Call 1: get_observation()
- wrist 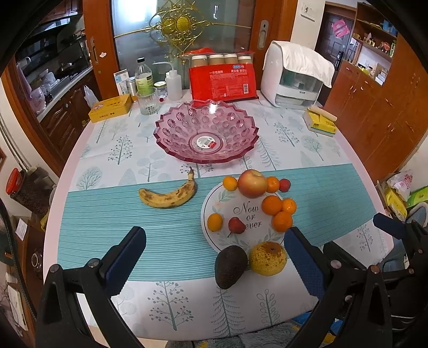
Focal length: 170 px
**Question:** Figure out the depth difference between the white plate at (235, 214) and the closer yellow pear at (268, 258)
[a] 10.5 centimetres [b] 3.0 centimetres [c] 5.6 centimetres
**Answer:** [a] 10.5 centimetres

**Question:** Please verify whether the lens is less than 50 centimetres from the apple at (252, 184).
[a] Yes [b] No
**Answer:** [a] Yes

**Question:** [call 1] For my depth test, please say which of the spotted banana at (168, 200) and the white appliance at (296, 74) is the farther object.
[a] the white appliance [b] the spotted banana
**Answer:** [a] the white appliance

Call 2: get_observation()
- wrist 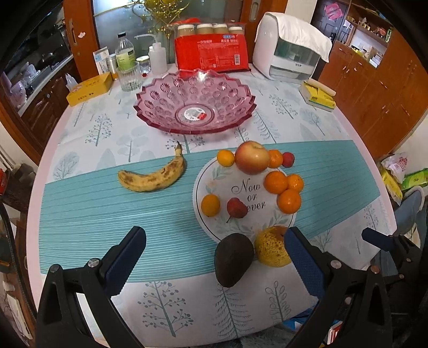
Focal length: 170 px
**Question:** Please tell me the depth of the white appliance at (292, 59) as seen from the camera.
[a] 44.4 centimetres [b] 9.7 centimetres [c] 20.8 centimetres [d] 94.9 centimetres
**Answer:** [a] 44.4 centimetres

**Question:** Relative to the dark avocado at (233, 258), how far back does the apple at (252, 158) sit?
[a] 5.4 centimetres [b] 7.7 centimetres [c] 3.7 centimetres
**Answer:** [b] 7.7 centimetres

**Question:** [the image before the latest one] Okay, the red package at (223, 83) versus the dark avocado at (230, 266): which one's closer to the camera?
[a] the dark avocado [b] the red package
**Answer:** [a] the dark avocado

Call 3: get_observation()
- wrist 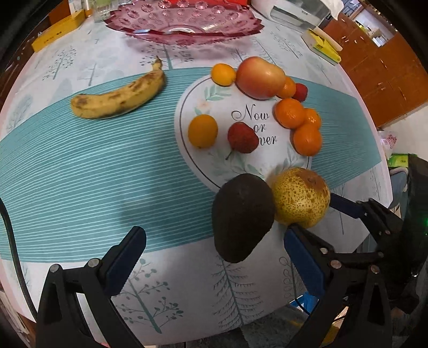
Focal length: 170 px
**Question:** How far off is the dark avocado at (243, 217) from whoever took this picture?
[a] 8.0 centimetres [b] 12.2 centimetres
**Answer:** [b] 12.2 centimetres

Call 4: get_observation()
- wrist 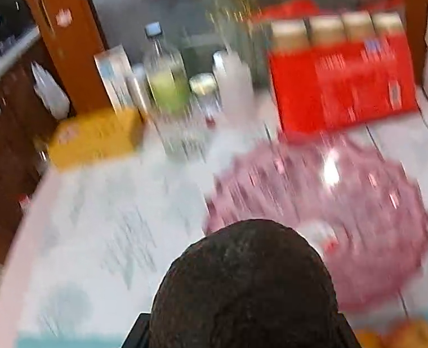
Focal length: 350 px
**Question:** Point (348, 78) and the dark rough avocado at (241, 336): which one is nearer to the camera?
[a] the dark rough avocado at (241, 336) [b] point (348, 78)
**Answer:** [a] the dark rough avocado at (241, 336)

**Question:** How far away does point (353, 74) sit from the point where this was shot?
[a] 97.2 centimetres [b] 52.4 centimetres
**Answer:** [b] 52.4 centimetres

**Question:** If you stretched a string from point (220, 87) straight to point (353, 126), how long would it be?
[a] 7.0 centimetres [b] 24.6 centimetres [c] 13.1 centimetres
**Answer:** [b] 24.6 centimetres

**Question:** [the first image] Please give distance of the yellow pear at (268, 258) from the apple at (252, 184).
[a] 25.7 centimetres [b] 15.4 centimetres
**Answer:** [b] 15.4 centimetres

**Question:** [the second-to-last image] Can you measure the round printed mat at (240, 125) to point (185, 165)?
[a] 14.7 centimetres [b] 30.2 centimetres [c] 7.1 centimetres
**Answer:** [c] 7.1 centimetres

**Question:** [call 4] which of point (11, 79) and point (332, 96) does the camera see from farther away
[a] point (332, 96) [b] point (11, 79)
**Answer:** [b] point (11, 79)

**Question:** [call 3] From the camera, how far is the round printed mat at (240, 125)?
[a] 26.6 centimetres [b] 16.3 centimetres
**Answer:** [b] 16.3 centimetres

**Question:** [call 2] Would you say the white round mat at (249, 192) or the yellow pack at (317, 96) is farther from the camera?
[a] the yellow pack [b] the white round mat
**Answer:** [a] the yellow pack

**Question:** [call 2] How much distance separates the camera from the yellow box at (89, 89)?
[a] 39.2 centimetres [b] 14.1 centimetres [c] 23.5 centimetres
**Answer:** [a] 39.2 centimetres

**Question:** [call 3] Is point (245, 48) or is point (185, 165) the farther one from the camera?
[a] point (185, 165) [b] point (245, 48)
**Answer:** [b] point (245, 48)

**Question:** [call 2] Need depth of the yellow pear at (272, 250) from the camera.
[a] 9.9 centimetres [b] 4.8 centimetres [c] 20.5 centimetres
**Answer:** [c] 20.5 centimetres

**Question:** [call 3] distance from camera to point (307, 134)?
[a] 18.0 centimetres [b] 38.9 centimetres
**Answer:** [a] 18.0 centimetres

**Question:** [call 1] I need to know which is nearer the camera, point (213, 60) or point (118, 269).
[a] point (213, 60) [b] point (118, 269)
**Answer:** [b] point (118, 269)

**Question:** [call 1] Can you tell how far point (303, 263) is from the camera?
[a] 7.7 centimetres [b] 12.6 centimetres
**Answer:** [a] 7.7 centimetres

